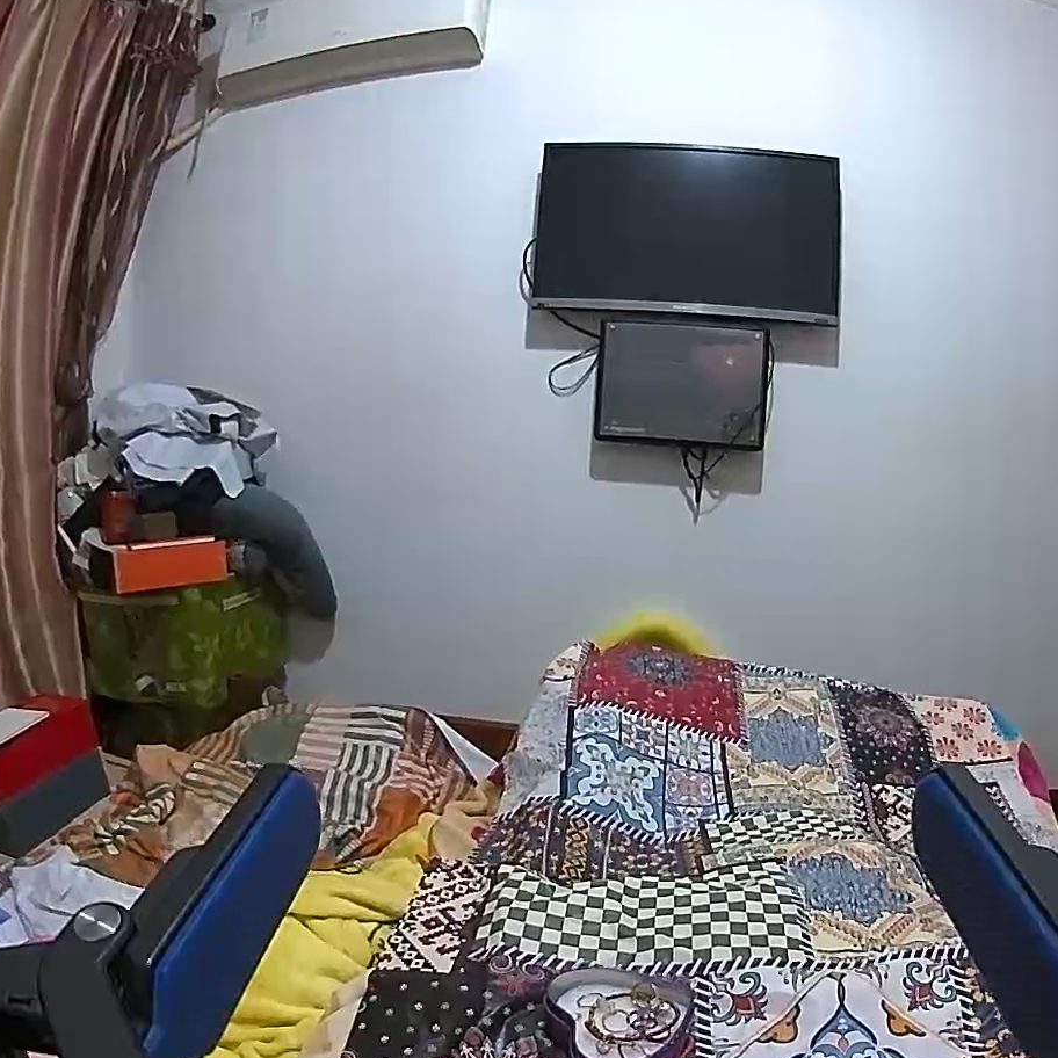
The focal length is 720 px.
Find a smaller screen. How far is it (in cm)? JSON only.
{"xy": [681, 382], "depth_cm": 160.3}
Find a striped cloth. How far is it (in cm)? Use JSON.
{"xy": [371, 762], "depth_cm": 113.8}
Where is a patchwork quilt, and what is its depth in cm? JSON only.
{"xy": [801, 1052], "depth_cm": 39.4}
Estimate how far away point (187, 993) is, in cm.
6.5
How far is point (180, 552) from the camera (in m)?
1.386
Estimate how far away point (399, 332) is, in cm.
171.7
